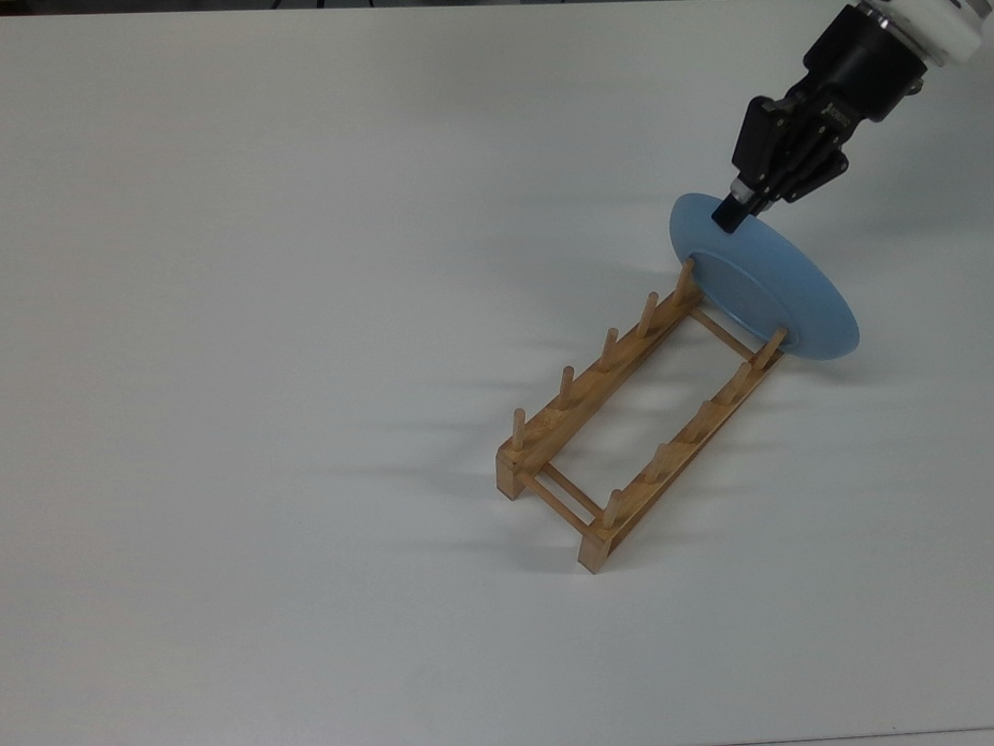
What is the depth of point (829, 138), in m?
0.716
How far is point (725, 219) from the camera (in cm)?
73.7
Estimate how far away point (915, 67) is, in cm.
67.0
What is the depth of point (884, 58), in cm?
66.2
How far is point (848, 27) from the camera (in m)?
0.672
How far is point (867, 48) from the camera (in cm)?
66.4
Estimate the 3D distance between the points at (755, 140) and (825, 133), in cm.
6.4
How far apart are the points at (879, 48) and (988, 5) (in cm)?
7.6
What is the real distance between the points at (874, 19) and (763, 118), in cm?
10.0
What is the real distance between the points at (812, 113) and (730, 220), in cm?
9.9
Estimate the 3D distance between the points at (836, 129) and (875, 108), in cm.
4.2
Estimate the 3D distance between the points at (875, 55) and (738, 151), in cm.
11.2
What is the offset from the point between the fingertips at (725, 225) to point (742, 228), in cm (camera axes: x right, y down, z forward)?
1.2, 0.3, -0.4
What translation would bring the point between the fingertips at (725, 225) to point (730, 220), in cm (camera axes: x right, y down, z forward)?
0.1, -0.1, -1.4
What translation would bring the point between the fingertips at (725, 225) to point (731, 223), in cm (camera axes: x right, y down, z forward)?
0.1, 0.0, -1.4
